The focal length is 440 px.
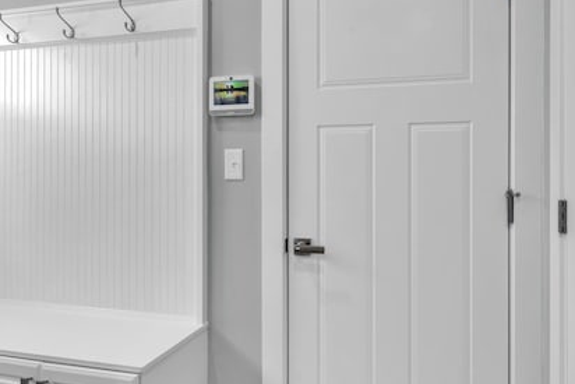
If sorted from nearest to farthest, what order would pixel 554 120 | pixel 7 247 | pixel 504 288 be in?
pixel 554 120
pixel 504 288
pixel 7 247

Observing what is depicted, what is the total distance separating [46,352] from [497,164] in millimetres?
1739

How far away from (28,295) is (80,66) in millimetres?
1108

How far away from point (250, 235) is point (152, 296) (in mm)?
528

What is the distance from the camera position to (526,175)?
150 centimetres

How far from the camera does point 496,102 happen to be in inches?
60.7

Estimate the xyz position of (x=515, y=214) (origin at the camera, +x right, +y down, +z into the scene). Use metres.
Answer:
(0.81, 0.08, 1.51)

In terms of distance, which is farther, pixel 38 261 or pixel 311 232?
pixel 38 261

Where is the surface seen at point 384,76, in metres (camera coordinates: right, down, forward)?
(0.37, -0.44, 1.67)

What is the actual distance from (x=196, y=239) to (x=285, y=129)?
0.60m

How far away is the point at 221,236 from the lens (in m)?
1.89

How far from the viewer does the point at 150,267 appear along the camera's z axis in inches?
77.5

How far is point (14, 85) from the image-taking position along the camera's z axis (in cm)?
220

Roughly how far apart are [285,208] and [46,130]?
48.3 inches

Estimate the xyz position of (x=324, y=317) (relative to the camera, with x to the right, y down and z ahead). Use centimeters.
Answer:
(15, 50, 175)

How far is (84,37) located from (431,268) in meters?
1.81

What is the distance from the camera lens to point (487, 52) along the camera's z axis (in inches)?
60.9

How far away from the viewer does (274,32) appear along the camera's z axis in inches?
69.9

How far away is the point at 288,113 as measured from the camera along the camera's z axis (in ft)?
5.93

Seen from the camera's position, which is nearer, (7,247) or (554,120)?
(554,120)

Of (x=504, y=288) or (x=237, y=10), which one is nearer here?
(x=504, y=288)

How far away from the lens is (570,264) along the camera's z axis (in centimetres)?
118

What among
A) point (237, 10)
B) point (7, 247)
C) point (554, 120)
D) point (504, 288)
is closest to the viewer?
point (554, 120)
